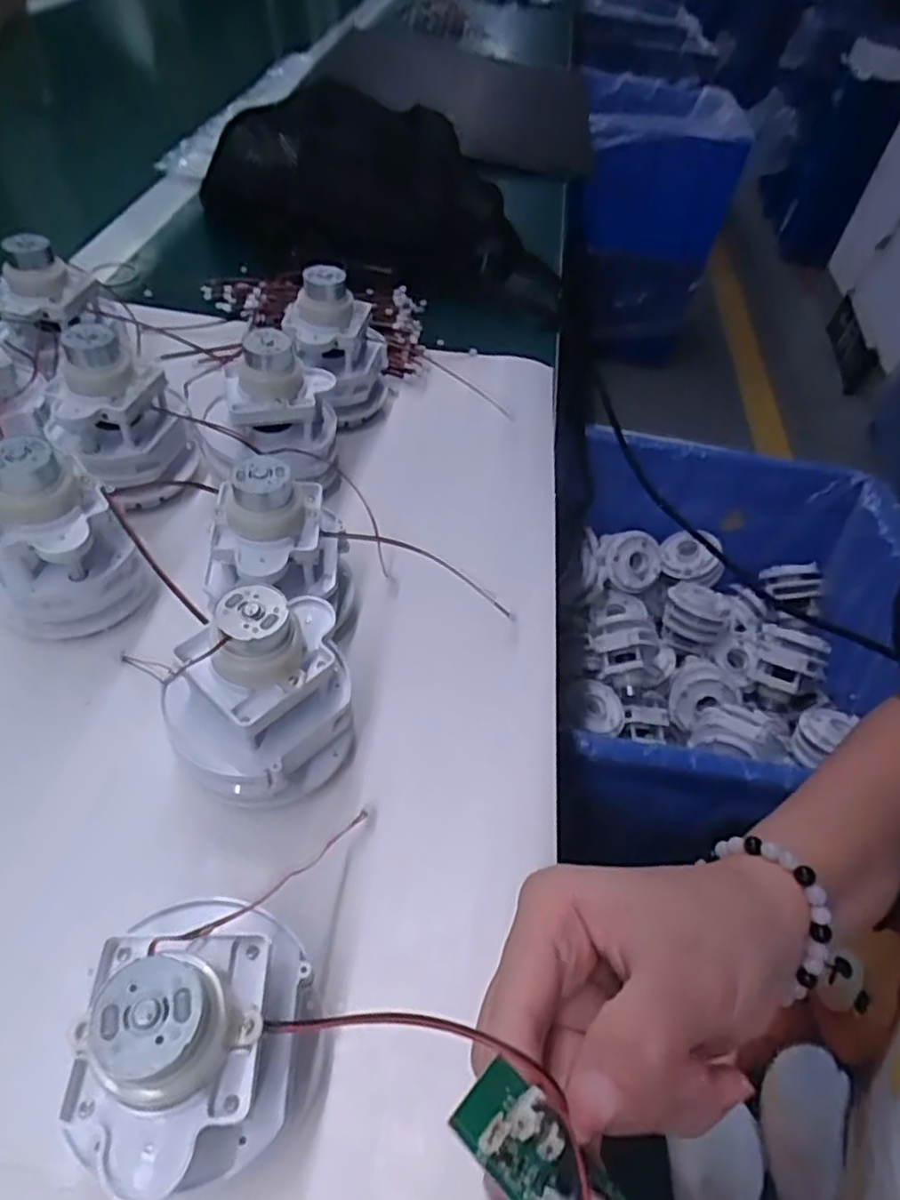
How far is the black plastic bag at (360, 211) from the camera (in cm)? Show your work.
Edges: (201, 195), (559, 279)
Real span ≈ 28.8 cm
Apparent span = √((559 - 201)² + (279 - 195)²) = 368 px
Focal length ≈ 690 px
Distance = focal length × real span / apparent span = 690 × 28.8 / 368 = 54.0 cm
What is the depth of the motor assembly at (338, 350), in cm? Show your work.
Edges: (303, 271), (382, 409)
Real span ≈ 9.6 cm
Apparent span = √((382 - 303)² + (409 - 271)²) = 159 px
Distance = focal length × real span / apparent span = 690 × 9.6 / 159 = 41.7 cm
